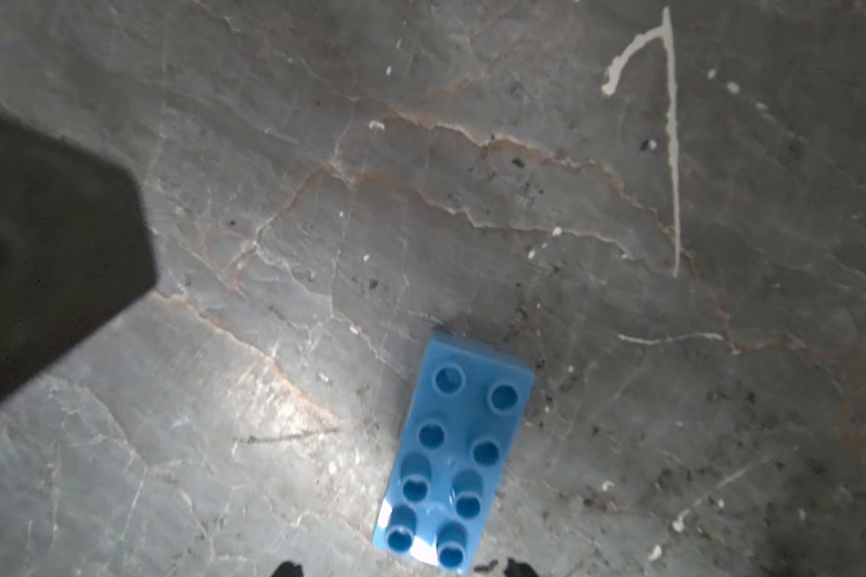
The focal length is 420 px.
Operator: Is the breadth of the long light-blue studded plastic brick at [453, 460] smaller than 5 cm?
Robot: yes
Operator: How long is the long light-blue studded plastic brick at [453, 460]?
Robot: about 6.2 cm
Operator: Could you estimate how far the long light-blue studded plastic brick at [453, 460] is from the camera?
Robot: about 12.0 cm
